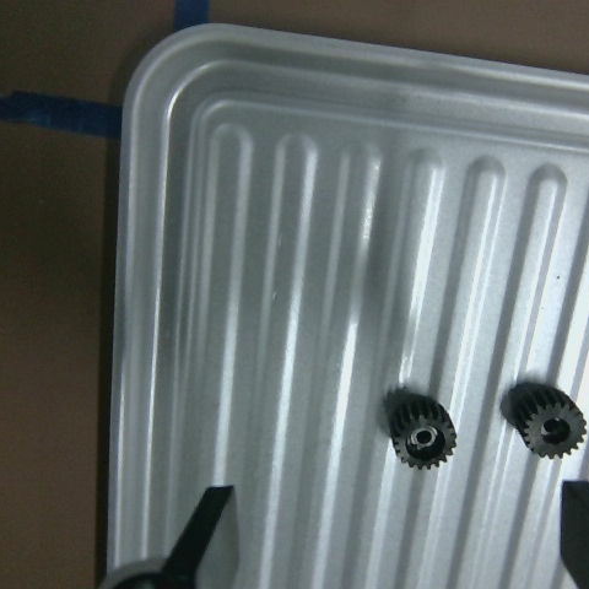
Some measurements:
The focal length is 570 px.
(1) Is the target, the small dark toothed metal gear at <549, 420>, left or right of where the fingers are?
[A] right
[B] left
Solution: [A] right
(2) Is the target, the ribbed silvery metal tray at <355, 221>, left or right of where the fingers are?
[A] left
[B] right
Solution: [A] left
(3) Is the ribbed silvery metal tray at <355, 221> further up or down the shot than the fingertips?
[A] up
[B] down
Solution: [A] up
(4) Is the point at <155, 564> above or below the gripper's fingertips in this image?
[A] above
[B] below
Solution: [B] below
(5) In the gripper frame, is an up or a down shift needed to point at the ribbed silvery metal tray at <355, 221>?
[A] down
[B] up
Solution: [B] up
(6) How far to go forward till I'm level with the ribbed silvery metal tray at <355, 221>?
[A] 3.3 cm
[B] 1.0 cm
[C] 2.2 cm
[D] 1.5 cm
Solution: [A] 3.3 cm
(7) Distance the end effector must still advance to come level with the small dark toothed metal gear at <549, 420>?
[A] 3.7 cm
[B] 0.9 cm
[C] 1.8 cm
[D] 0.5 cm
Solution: [A] 3.7 cm
